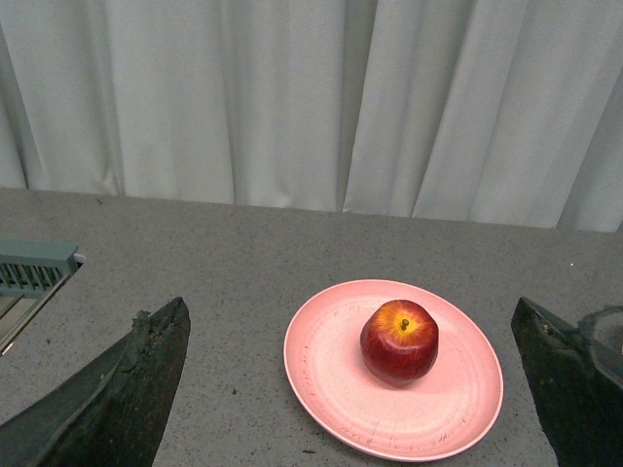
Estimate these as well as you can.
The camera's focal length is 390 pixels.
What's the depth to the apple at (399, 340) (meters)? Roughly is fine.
Around 0.37m
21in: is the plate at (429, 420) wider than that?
No
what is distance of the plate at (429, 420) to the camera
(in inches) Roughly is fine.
Around 15in
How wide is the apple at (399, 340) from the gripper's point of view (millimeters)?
Around 81mm
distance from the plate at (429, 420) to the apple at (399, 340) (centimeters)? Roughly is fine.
Around 9cm
